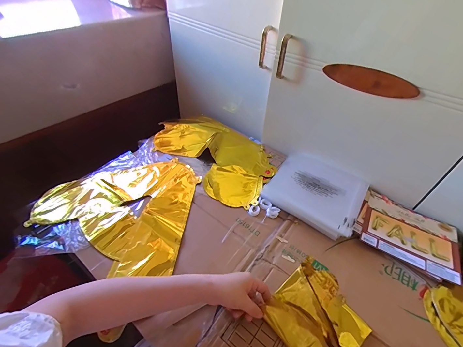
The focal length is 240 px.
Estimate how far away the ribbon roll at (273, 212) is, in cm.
58.0
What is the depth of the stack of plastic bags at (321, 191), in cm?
62.3
